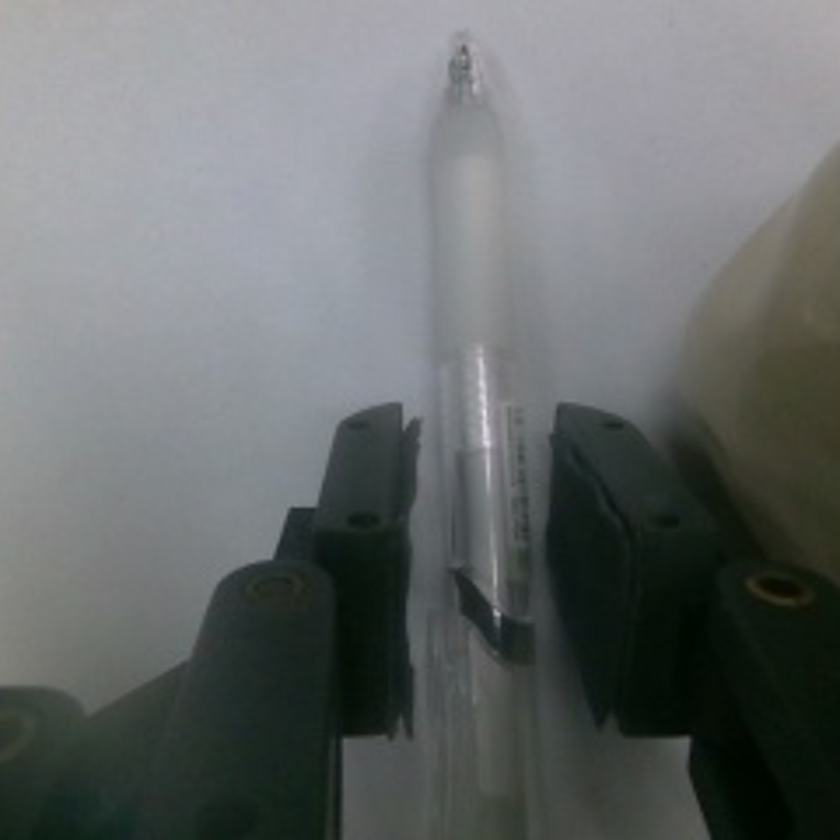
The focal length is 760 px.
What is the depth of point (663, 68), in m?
0.127
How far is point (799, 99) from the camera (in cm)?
12.6
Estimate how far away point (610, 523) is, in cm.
7.4
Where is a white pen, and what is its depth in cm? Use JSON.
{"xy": [481, 628], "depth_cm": 9.2}
